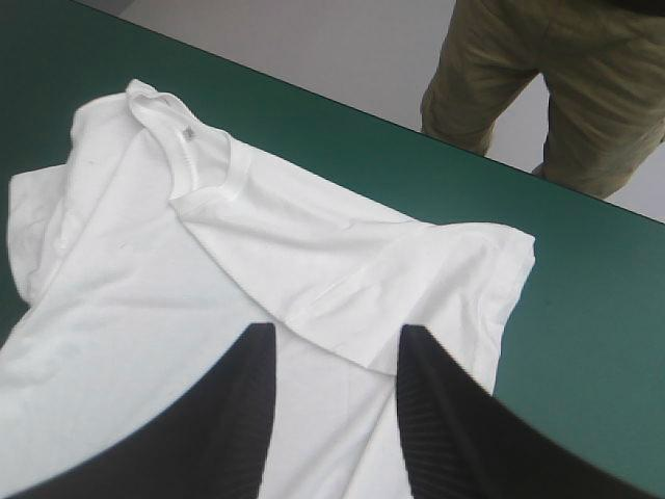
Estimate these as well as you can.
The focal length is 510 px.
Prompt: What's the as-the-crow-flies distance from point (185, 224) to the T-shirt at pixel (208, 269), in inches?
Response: about 2.4 inches

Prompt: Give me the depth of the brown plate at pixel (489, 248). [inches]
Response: I can't see the brown plate here.

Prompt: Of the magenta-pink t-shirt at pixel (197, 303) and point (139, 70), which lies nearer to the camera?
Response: This image doesn't seem to have a magenta-pink t-shirt in it.

